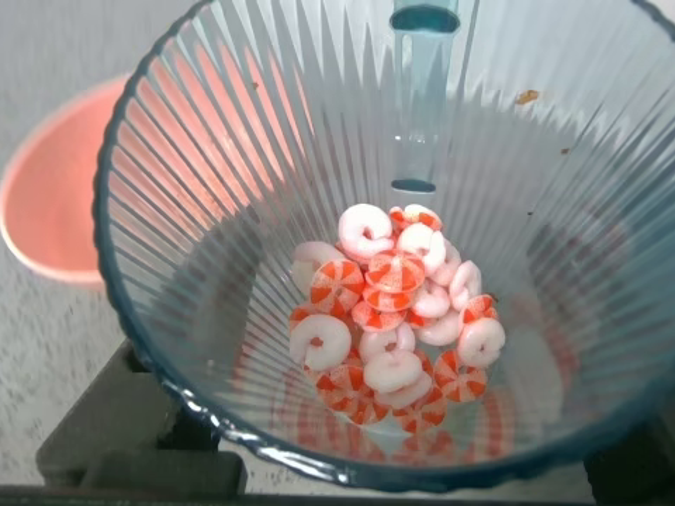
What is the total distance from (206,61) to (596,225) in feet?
0.328

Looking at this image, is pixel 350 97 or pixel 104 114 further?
pixel 104 114

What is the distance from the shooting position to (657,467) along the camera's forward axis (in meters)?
0.071

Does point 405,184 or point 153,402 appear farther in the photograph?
point 405,184

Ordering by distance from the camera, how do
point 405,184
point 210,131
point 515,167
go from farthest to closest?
point 405,184
point 515,167
point 210,131

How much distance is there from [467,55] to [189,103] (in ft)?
0.240

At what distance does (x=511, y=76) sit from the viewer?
11.9 centimetres

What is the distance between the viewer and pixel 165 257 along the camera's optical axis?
94 mm

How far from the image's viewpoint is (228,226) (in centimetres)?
11.6

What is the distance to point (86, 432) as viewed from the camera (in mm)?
69

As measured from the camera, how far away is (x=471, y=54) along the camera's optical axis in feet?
0.396

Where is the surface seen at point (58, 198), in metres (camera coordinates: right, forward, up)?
(-0.168, 0.280, 0.033)

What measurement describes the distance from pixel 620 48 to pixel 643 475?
0.087 m

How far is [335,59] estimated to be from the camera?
12.5 centimetres

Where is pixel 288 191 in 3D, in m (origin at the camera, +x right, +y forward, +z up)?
(-0.014, 0.134, 0.018)

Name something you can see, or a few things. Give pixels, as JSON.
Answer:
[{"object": "solid", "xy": [391, 331]}]

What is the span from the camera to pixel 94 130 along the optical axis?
0.964 ft

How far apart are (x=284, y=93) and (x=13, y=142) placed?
378 millimetres
